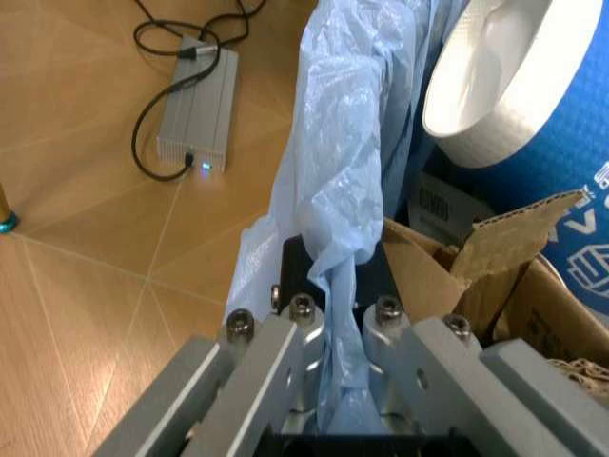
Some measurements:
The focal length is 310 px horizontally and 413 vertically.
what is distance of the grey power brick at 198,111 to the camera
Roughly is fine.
Roughly 68 centimetres
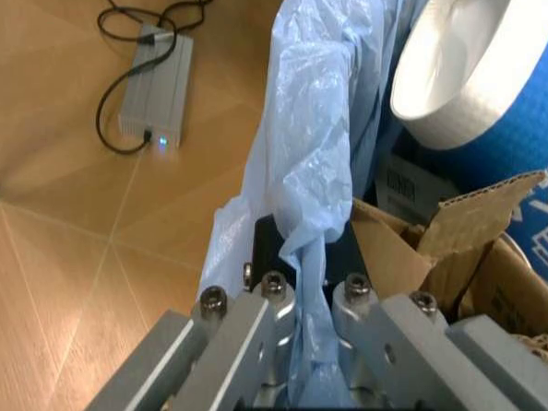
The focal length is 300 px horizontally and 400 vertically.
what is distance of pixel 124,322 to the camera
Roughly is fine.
Roughly 57 centimetres
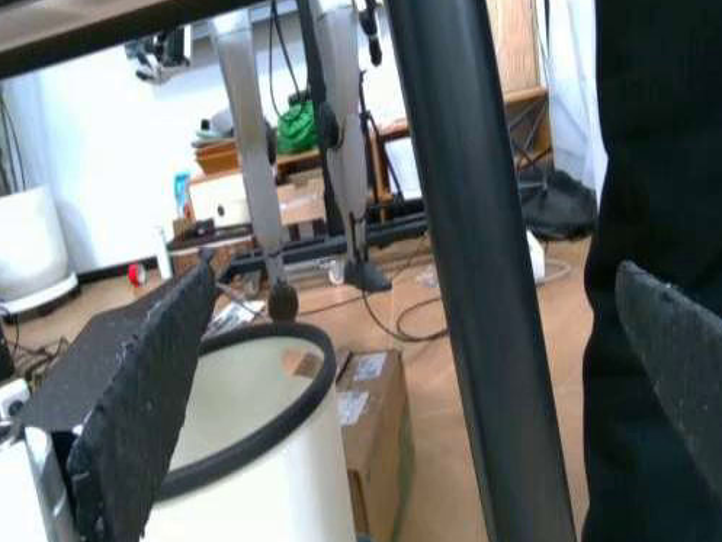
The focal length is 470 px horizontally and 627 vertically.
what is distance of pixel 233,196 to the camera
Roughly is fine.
Roughly 246 centimetres
